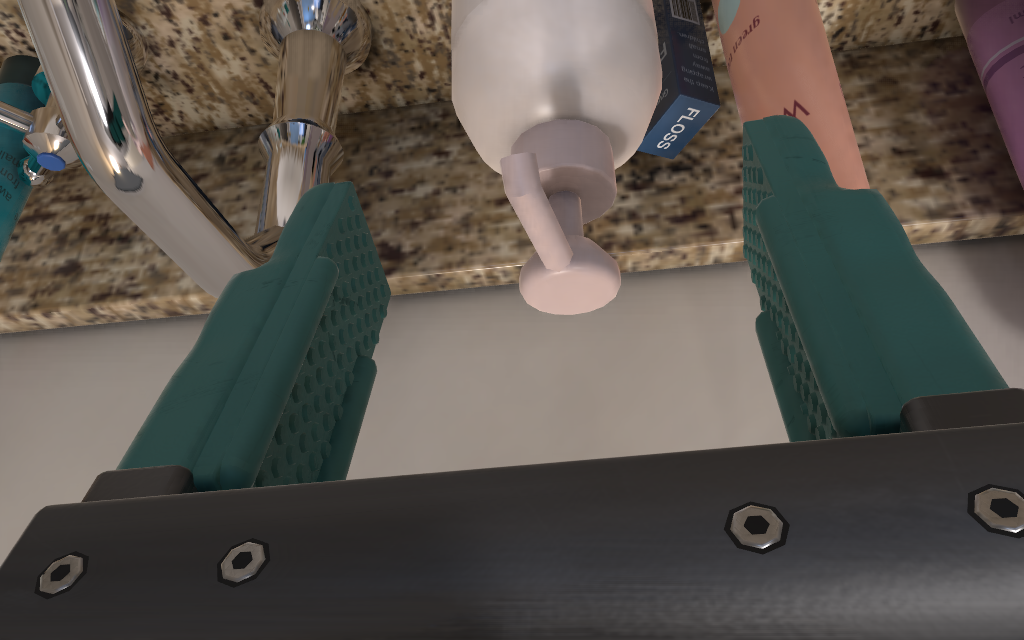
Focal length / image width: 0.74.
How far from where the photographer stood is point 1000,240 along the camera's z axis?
0.370 meters

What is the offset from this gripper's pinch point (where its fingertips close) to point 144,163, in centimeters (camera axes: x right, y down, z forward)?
(-10.9, -2.2, 5.9)

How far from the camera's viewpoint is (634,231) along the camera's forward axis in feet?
1.238

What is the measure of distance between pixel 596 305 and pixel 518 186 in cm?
5.1

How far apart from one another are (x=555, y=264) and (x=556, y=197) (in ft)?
0.096

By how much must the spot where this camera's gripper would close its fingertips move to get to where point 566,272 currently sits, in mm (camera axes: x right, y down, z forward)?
(5, 9, 34)

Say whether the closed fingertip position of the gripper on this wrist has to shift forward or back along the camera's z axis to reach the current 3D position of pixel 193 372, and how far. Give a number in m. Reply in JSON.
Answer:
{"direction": "back", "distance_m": 0.045}

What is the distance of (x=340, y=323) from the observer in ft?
0.443

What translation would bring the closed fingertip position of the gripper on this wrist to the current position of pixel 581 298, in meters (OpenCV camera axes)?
(0.010, 0.015, 0.045)

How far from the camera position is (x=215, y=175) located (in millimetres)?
435

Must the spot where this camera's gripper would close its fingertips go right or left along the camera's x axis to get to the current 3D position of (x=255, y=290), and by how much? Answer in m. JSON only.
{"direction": "left", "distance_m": 0.048}

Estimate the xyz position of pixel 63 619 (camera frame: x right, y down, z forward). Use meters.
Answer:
(-0.038, 0.026, 0.066)

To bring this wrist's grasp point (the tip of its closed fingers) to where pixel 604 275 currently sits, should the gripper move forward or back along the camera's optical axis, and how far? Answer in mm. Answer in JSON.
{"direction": "forward", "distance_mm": 36}

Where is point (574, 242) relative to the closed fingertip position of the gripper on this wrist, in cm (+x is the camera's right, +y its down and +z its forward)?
(0.8, 0.2, 3.8)

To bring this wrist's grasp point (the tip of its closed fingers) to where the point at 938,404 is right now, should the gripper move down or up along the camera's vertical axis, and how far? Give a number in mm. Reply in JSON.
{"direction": "down", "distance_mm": 29}

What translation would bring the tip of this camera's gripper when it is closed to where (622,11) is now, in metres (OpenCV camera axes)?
(0.022, -0.062, 0.054)

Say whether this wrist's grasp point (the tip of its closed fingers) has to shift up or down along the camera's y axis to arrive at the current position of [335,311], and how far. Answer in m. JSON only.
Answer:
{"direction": "down", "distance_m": 0.019}

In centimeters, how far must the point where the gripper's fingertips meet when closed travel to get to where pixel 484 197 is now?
25.3

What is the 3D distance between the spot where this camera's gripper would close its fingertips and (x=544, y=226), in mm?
19
